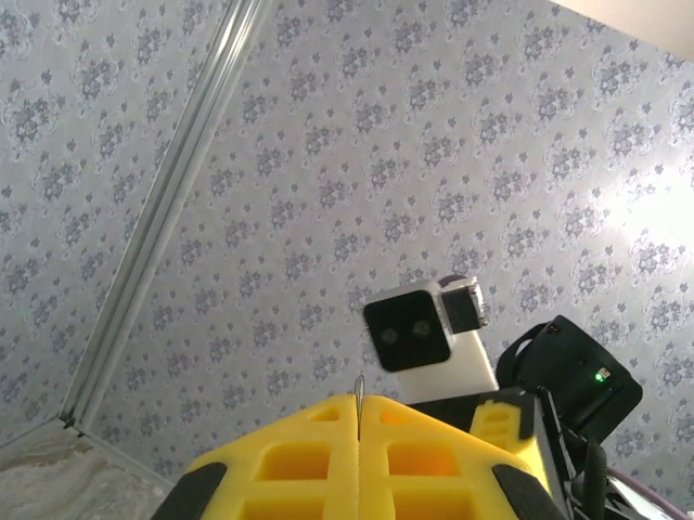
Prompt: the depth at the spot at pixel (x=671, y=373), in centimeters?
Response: about 62.2 cm

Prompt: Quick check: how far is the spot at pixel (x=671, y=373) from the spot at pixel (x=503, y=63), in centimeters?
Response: about 51.9 cm

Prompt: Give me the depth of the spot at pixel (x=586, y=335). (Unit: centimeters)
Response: about 26.4 cm

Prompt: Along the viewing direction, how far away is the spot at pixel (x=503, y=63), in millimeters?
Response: about 612 mm

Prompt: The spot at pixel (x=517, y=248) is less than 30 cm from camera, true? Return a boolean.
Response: false

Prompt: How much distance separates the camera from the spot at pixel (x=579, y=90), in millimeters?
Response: about 600 mm

